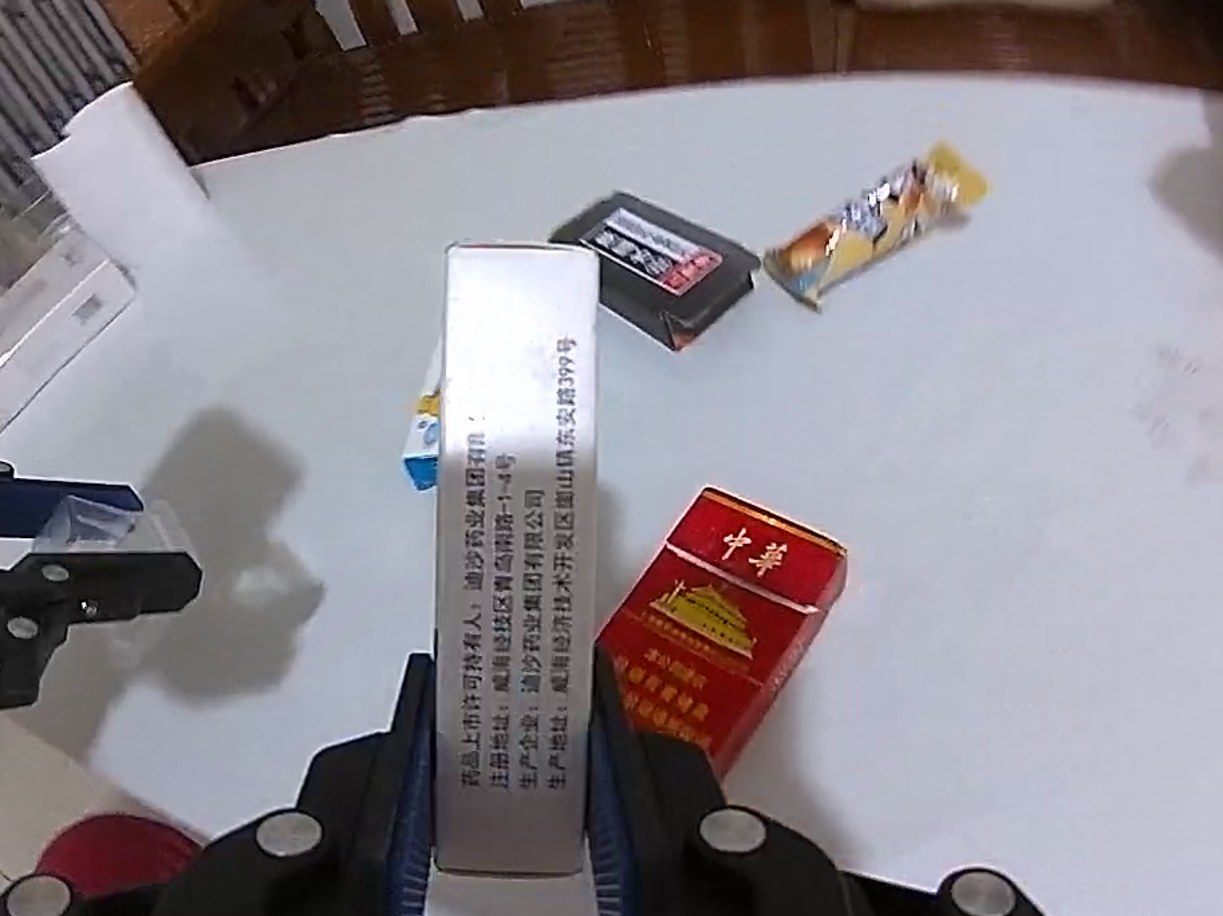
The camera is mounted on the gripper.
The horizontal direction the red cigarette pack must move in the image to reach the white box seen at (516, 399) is left.
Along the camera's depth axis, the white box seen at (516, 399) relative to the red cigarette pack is closer.
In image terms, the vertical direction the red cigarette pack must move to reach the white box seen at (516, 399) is up.
